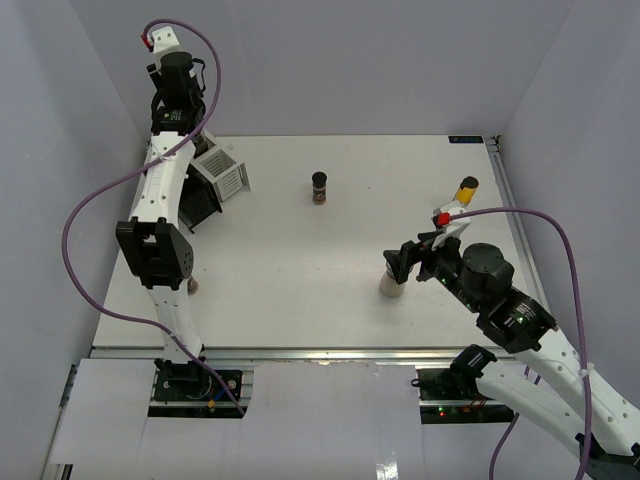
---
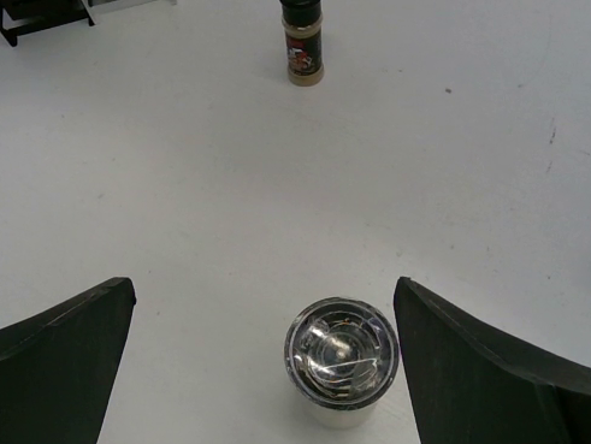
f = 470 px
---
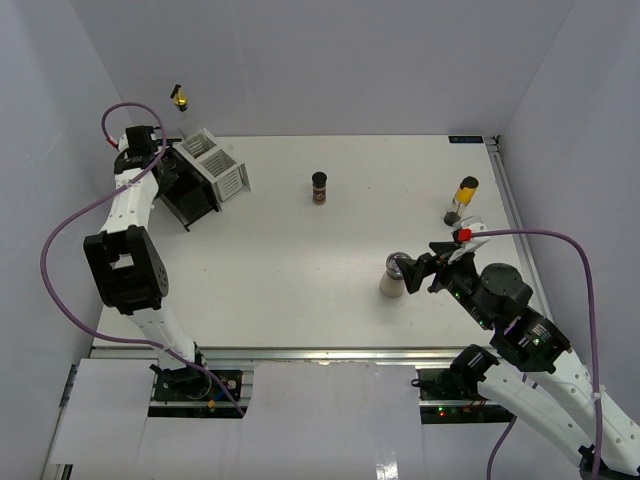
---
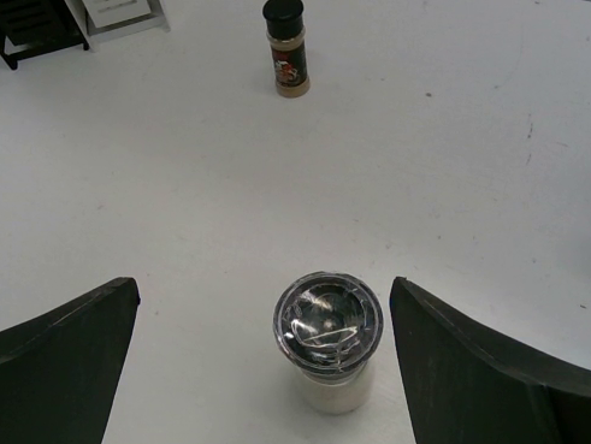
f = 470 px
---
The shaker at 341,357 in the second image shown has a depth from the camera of 258 mm.
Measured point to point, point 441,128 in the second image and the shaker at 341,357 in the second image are 306 mm apart.
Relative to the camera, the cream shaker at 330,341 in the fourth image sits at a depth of 265 mm.
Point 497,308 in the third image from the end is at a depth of 393 mm.
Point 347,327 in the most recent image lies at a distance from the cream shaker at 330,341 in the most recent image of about 12 mm.
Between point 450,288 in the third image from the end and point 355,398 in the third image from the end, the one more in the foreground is point 355,398 in the third image from the end.
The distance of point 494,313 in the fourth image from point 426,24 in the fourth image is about 375 mm.
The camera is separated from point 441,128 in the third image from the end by 482 mm.
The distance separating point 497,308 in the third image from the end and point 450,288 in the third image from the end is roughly 40 mm.
